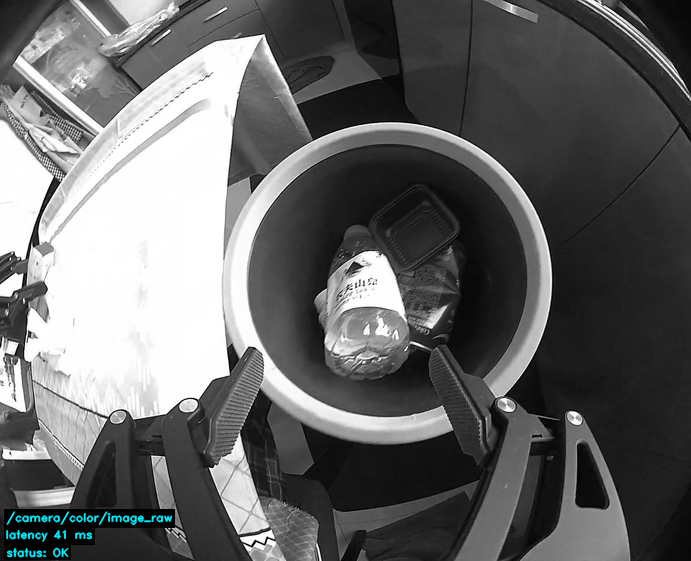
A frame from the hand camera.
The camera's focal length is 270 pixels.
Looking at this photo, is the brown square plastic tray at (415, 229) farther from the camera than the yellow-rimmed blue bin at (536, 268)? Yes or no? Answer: Yes
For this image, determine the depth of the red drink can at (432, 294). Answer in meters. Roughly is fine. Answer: About 0.24 m
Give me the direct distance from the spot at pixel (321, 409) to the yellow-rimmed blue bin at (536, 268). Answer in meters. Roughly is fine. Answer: About 0.17 m
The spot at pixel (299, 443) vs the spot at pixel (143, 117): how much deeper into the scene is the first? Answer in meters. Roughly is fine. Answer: About 0.52 m
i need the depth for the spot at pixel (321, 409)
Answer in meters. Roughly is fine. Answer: About 0.15 m
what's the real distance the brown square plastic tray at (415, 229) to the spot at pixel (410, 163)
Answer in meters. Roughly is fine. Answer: About 0.06 m
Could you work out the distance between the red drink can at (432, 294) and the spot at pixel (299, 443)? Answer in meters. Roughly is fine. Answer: About 0.77 m
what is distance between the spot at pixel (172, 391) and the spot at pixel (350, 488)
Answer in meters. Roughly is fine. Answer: About 0.81 m
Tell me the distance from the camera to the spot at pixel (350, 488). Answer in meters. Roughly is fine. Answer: About 0.67 m
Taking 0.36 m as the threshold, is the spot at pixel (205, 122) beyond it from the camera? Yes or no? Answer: No
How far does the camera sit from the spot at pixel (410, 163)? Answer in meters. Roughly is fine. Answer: About 0.21 m
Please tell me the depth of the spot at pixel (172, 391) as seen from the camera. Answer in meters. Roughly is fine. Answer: About 0.13 m
